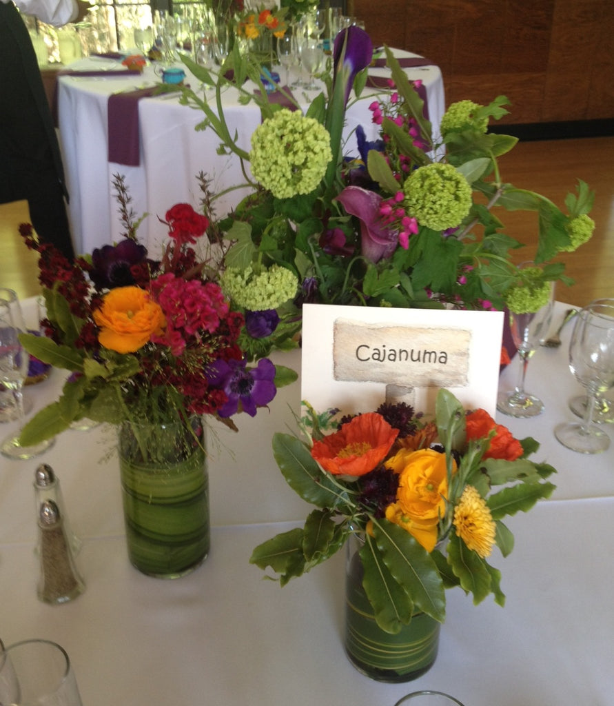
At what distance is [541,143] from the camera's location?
5.20 meters

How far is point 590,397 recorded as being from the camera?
3.09 ft

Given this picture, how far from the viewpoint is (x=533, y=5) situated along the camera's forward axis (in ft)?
15.6

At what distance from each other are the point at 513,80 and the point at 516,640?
497 cm

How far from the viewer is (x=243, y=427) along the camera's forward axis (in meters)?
0.98

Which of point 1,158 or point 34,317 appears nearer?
point 34,317

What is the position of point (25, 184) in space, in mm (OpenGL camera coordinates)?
(-1053, 629, -2635)

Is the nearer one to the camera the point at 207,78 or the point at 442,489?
the point at 442,489

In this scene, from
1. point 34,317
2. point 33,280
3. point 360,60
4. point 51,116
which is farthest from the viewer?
point 33,280

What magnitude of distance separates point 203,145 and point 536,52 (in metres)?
3.53

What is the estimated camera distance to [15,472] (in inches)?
34.6

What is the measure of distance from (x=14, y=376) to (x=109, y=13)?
443 centimetres

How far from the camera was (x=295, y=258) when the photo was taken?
0.66 meters

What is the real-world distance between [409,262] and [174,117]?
1829 millimetres

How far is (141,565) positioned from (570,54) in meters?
5.24

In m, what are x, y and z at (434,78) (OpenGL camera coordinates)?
(0.45, 0.97, -2.49)

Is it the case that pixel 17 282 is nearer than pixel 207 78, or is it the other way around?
pixel 207 78

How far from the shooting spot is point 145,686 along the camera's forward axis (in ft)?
2.03

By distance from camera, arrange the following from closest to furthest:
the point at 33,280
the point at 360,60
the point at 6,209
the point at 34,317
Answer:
the point at 360,60
the point at 34,317
the point at 33,280
the point at 6,209

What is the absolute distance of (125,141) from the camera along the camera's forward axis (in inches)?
91.4

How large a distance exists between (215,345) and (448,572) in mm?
257

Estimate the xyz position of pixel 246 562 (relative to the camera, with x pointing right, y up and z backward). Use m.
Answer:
(-0.06, -0.22, -0.75)

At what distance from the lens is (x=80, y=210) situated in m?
2.63
